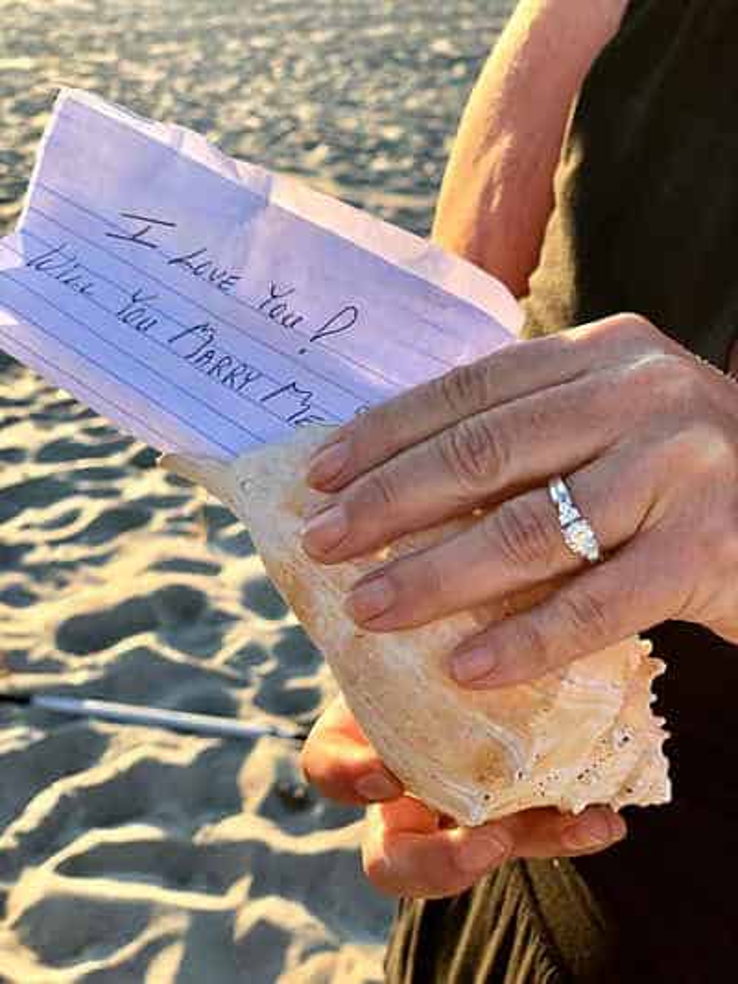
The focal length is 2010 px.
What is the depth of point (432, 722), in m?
0.483
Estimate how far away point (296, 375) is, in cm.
50.9
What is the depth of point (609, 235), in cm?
62.5
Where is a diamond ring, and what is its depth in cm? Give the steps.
Pixel: (574, 523)
Edge pixels: (552, 479), (593, 562)
Span in the image = √((593 − 552)² + (562 − 479)²) = 93 px
True span ≈ 2.1 cm
Distance from the camera = focal length × true span / span in the image = 2010 × 2.1 / 93 = 45.4 cm
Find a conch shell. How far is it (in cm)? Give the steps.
Pixel: (417, 691)
Edge pixels: (163, 462), (665, 802)
Span in the image = √((665 − 163)² + (802 − 462)²) = 606 px
True span ≈ 14.7 cm
Distance from the camera = focal length × true span / span in the image = 2010 × 14.7 / 606 = 48.8 cm
